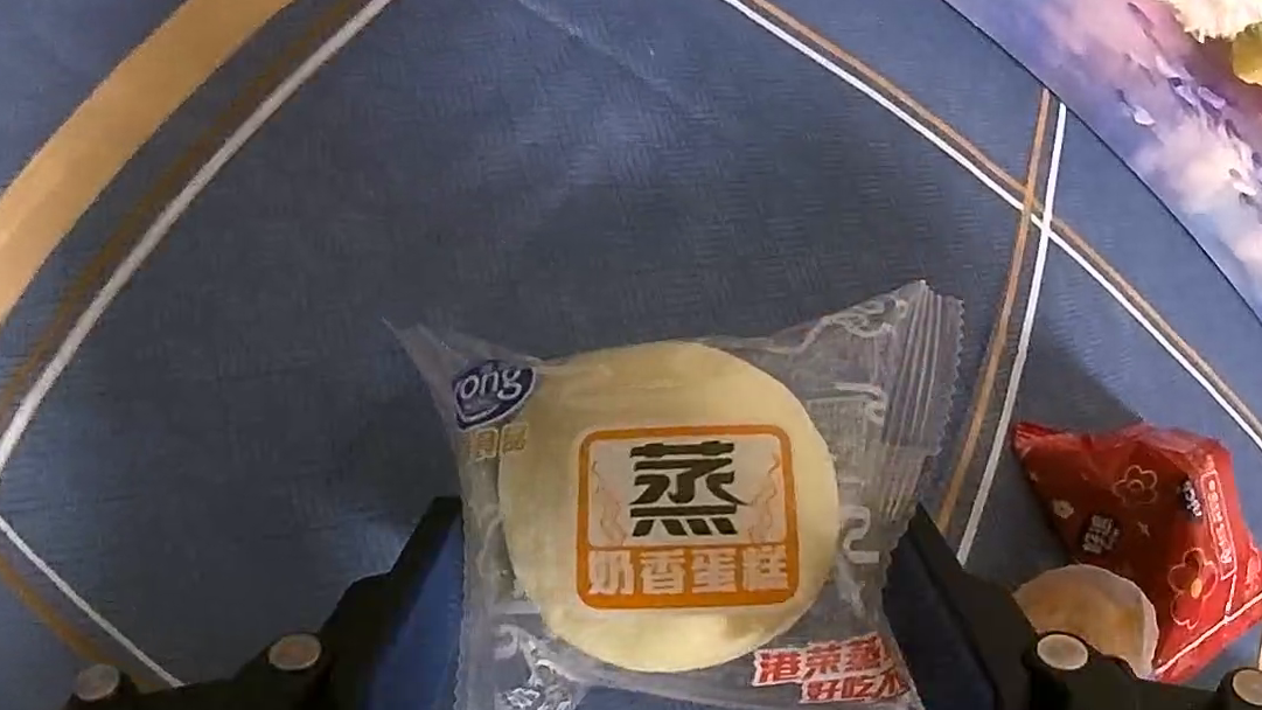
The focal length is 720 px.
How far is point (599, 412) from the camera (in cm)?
9.9
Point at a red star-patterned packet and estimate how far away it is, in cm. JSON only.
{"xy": [1143, 501], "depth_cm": 15.0}
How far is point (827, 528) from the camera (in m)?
0.095
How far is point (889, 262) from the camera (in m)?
0.183
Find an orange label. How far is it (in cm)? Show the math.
Position in the image: (683, 512)
Opposite edges: (577, 519), (795, 515)
Size in the image = √((795 − 577)² + (519 − 515)²) = 218 px
True size ≈ 3.0 cm
Depth = focal length × true size / size in the image = 720 × 3.0 / 218 = 9.9 cm
